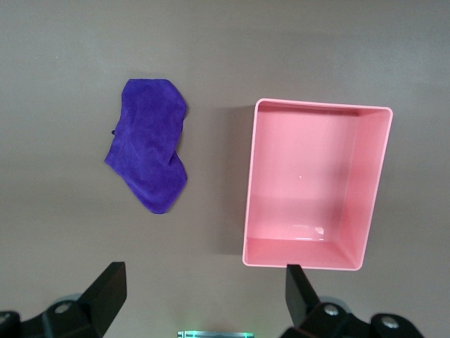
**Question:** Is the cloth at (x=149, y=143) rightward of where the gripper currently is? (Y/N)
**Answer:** N

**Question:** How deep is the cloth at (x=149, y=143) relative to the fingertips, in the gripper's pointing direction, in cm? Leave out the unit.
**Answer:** 41.0

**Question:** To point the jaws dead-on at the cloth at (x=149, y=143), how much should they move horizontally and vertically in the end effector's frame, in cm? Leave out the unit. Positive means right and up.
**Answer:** -14.5, 6.8

